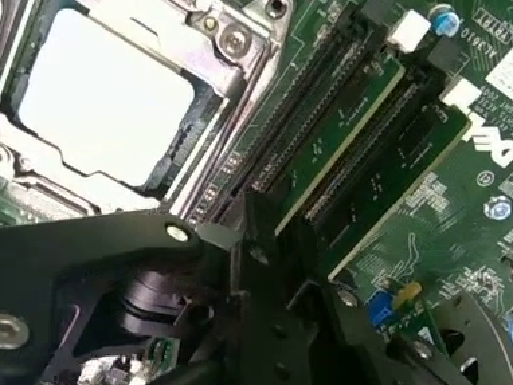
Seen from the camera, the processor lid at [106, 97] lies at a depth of 15.2 cm.
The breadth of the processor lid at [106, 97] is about 4.4 cm.
